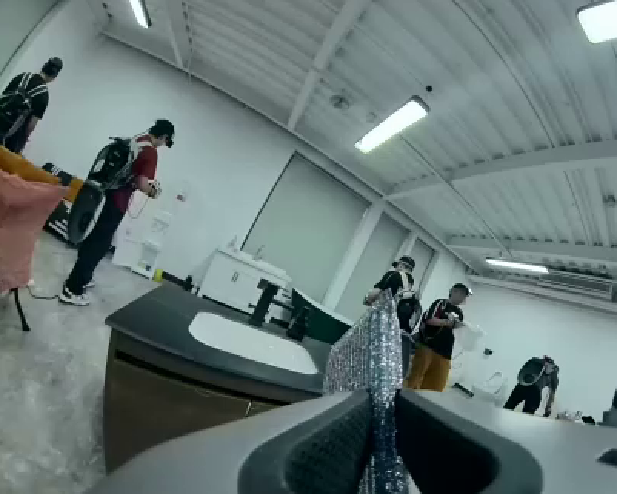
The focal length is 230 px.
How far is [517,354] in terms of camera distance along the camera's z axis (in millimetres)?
2737

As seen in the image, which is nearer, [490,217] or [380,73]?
[380,73]

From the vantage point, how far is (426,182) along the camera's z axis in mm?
2842

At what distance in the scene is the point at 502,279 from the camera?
3.572 meters

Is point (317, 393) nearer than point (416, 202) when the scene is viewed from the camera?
Yes

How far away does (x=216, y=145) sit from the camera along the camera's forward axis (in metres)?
3.346

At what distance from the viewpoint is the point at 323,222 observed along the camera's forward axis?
12.617ft

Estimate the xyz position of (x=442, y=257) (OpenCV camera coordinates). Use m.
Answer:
(2.692, 0.169, 4.197)

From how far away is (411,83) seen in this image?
1758mm

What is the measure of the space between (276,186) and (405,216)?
7.615 ft

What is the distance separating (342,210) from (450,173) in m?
1.871

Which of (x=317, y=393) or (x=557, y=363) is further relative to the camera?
(x=557, y=363)

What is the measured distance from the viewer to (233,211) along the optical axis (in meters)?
3.467

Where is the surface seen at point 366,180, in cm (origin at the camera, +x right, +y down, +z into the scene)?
(89.7, -108.5, 365.2)

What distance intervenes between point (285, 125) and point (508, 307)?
5.091m

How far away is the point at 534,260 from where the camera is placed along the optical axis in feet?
8.765

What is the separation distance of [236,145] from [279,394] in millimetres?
3550
